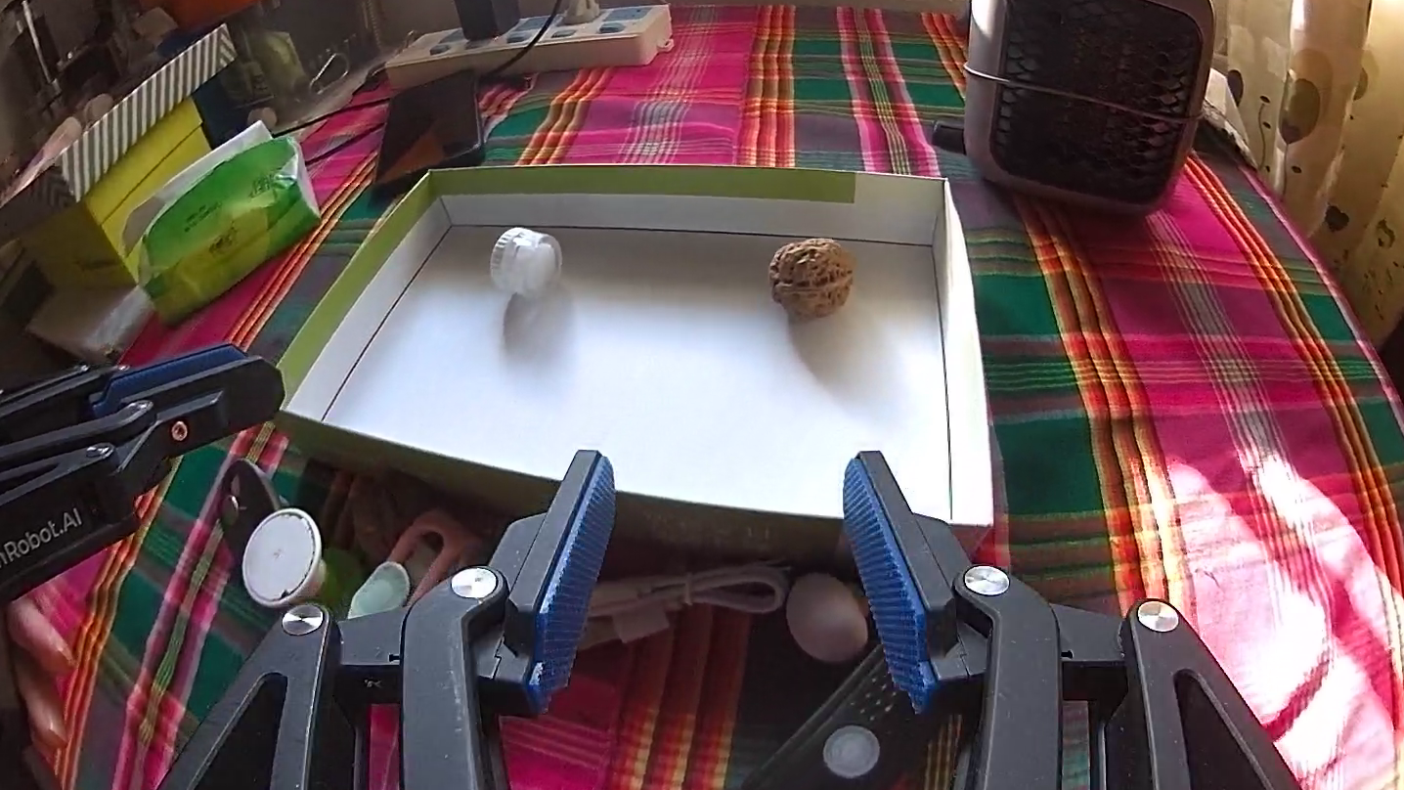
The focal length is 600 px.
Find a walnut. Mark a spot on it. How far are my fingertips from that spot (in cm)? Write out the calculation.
Where the fingertips would meet: pixel (728, 480), depth ≈ 12.9 cm
Walnut: pixel (811, 269), depth ≈ 20.6 cm
Ahead = object depth − fingertip depth = 20.6 − 12.9 = 7.7 cm
Right of the fingertips ≈ 3.0 cm
Down from the fingertips ≈ -5.2 cm
Total distance = √(ahead² + right² + down²) = √(7.7² + 3.0² + (-5.2)²) = 9.8 cm
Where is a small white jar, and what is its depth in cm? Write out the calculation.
Location: (523, 263)
Edge pixels: (519, 295), (532, 230)
Apparent span = √((532 − 519)² + (295 − 230)²) = 66 px
Real span ≈ 2.7 cm
Distance = focal length × real span / apparent span = 600 × 2.7 / 66 = 24.5 cm
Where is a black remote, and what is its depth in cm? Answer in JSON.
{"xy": [846, 753], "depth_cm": 10.6}
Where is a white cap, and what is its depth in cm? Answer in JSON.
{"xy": [283, 557], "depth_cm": 13.4}
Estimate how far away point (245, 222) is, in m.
0.27
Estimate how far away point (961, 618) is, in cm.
7.3
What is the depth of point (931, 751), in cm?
11.8
